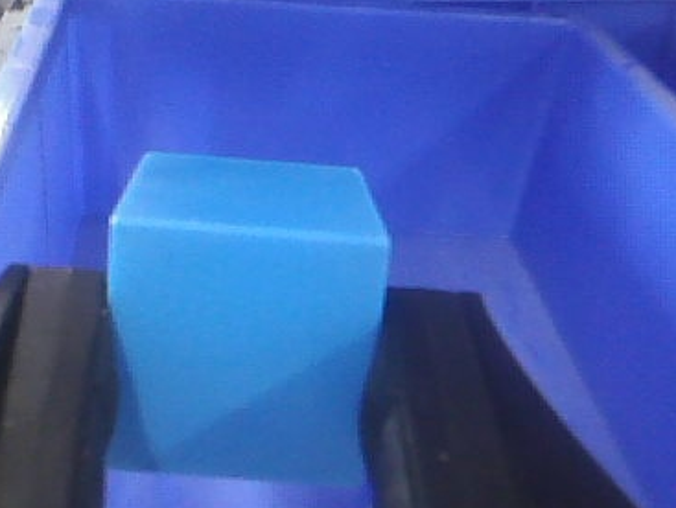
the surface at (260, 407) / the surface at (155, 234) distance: 1.1 in
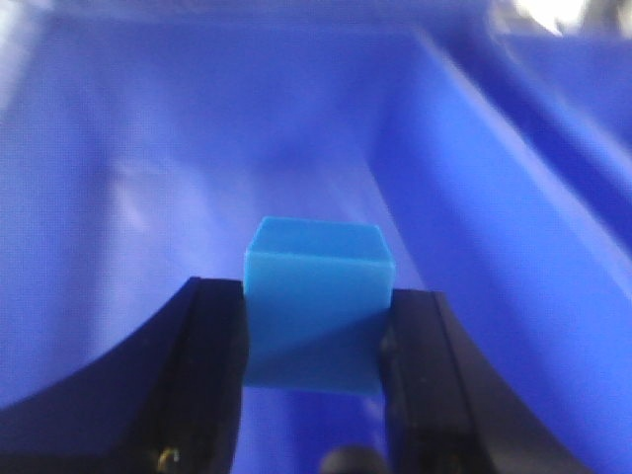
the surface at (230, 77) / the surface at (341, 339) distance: 15.8 in
